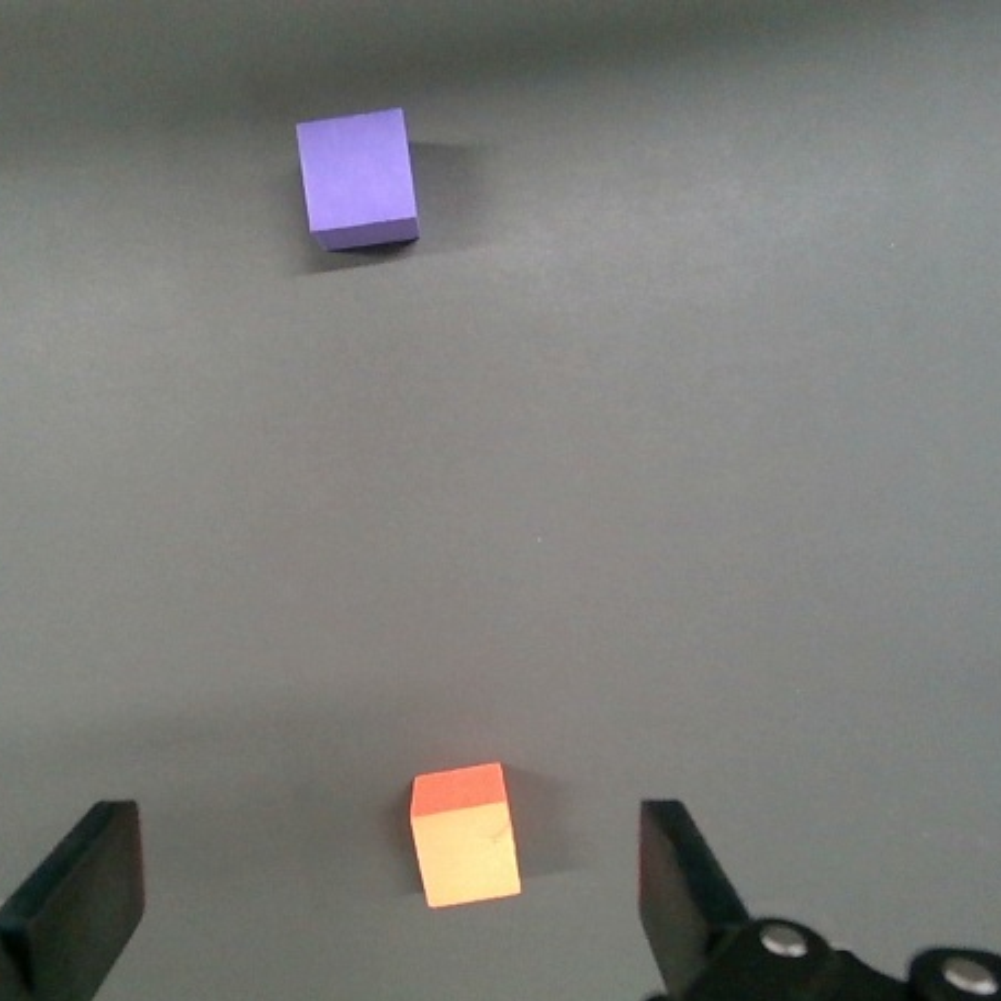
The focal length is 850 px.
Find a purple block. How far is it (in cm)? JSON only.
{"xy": [358, 176], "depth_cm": 48.1}
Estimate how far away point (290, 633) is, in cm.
57.8
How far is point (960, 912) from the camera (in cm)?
59.4
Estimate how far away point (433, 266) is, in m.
0.541
